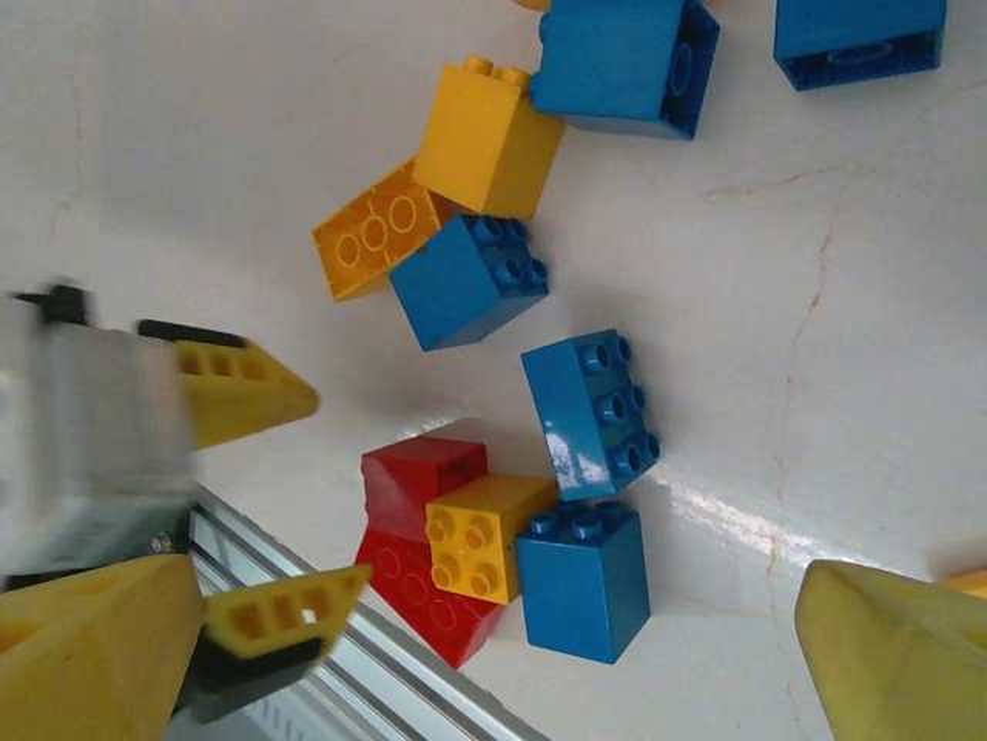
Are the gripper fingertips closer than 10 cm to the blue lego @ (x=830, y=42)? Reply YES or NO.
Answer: NO
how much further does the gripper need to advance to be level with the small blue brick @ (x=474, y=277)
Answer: The small blue brick @ (x=474, y=277) is 0.119 m ahead.
